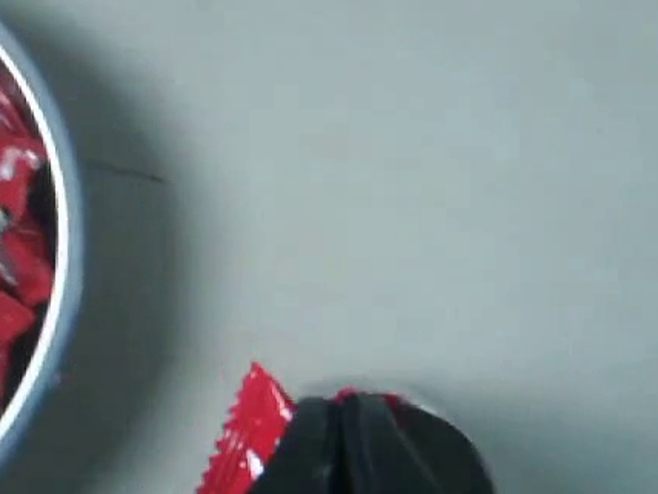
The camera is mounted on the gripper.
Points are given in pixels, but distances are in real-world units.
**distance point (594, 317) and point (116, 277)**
18.2 cm.

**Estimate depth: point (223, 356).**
27.6 cm.

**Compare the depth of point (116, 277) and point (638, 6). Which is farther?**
Point (638, 6).

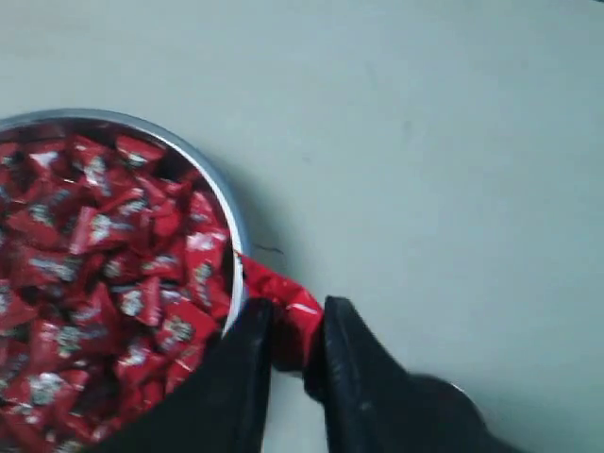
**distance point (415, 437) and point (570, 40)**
43.6 cm.

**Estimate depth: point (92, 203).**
30.2 cm.

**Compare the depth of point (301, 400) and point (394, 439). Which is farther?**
Point (301, 400).

